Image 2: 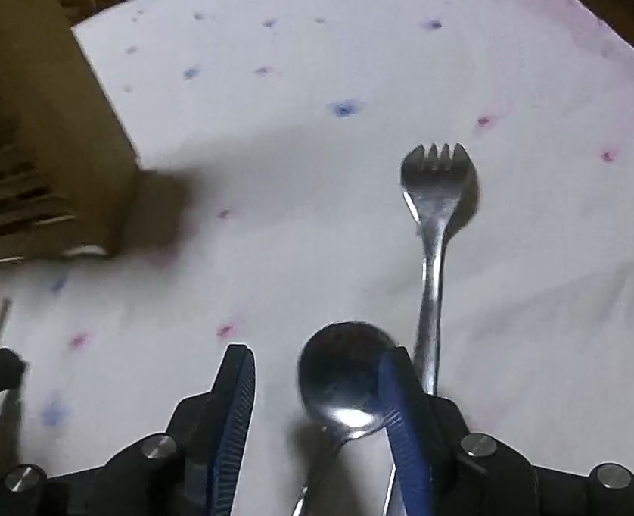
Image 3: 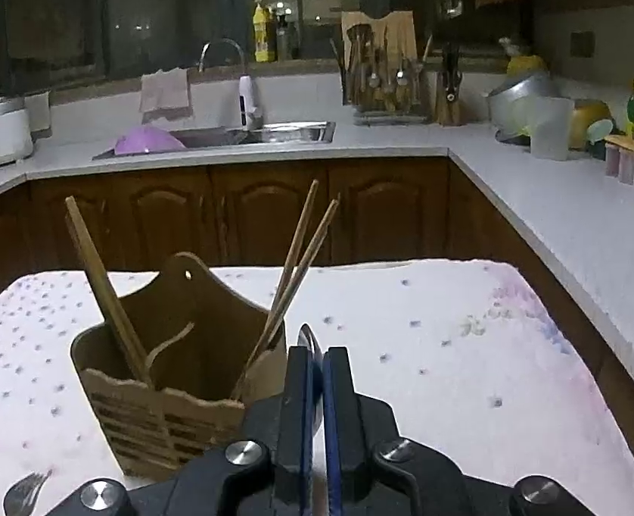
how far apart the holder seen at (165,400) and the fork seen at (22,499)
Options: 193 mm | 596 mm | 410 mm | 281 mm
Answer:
193 mm
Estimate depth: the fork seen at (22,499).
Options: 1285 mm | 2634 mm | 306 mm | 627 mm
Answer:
306 mm
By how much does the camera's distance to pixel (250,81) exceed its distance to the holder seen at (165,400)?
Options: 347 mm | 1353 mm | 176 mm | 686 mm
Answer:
1353 mm
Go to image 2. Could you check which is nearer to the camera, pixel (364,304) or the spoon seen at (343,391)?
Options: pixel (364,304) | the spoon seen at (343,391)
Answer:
the spoon seen at (343,391)
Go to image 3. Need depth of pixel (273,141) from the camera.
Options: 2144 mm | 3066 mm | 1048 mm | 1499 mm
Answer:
1499 mm
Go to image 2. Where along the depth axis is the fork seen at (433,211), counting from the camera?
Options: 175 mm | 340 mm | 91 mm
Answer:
175 mm
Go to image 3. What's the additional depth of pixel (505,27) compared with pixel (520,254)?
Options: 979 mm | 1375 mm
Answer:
979 mm
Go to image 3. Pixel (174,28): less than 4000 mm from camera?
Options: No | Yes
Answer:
Yes
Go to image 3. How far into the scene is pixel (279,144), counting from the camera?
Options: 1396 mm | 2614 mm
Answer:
1396 mm
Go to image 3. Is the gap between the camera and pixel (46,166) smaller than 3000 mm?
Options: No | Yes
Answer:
Yes
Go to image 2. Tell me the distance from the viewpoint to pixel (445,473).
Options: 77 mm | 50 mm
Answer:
77 mm
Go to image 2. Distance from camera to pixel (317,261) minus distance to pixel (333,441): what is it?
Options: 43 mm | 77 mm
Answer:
43 mm
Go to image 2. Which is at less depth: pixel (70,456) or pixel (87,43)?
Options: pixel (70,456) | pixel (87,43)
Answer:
pixel (70,456)
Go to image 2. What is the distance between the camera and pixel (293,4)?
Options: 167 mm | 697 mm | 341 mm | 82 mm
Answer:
341 mm
